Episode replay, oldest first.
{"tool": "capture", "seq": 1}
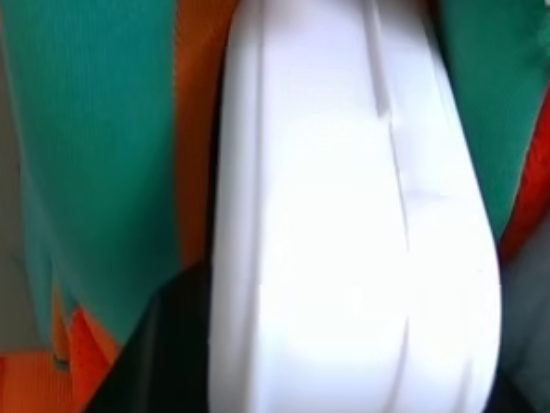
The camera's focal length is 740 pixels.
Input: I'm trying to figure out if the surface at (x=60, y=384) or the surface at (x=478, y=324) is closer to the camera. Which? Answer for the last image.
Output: surface at (x=478, y=324)
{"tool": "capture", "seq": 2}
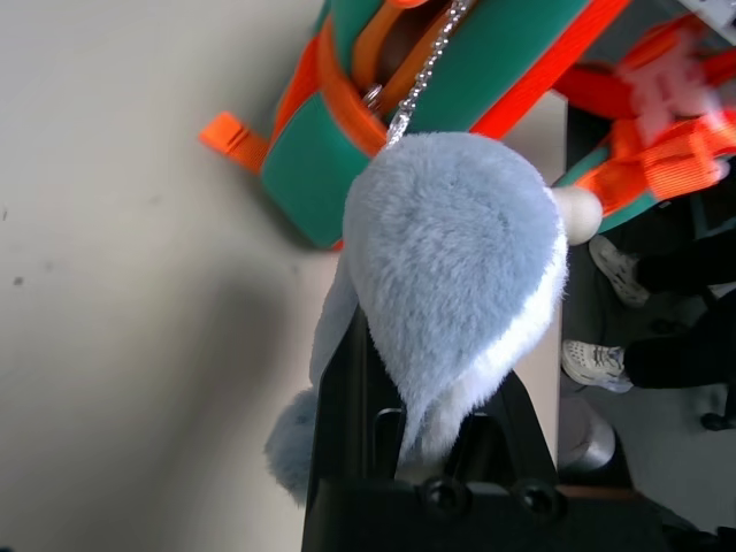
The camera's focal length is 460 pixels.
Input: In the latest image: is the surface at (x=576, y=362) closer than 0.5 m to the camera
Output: nope
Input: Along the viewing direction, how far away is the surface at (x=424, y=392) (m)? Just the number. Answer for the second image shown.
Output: 0.079
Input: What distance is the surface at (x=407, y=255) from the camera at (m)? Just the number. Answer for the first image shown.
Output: 0.078
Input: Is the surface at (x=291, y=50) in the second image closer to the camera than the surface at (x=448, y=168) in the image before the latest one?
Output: nope
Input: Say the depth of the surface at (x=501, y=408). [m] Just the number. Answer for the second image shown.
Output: 0.087
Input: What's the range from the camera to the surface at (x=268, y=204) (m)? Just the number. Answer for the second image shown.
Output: 0.242
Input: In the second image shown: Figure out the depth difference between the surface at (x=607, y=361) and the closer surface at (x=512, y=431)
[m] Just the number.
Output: 0.905
